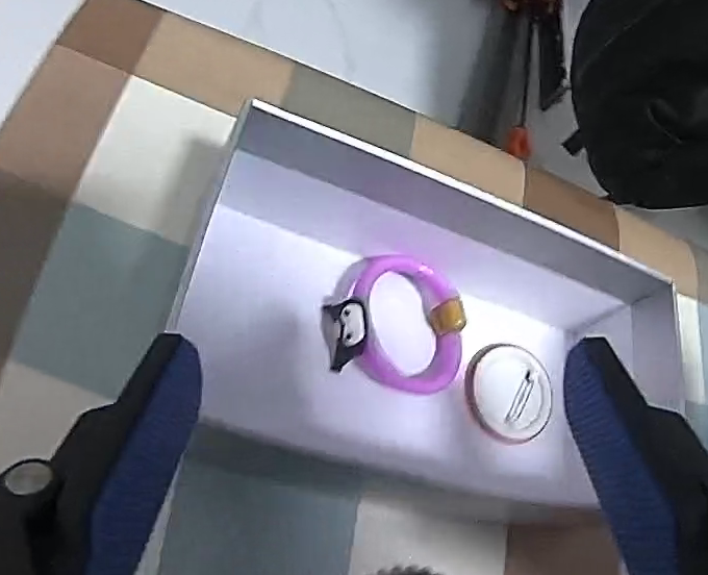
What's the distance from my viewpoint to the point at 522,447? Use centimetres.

approx. 25.2 cm

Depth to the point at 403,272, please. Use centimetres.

approx. 24.7 cm

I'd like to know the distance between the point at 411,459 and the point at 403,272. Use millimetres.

approx. 72 mm

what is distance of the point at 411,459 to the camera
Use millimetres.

approx. 230 mm

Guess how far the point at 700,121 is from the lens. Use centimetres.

approx. 45.3 cm

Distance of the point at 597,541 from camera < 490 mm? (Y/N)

Y

